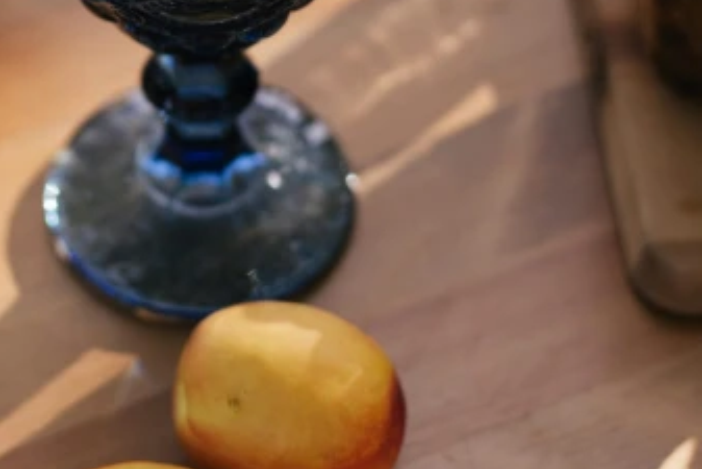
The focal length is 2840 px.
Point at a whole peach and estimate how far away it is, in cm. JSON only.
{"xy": [288, 405], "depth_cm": 58.9}
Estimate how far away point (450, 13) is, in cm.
71.4
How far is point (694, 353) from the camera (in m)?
0.635
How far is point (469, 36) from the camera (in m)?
0.708
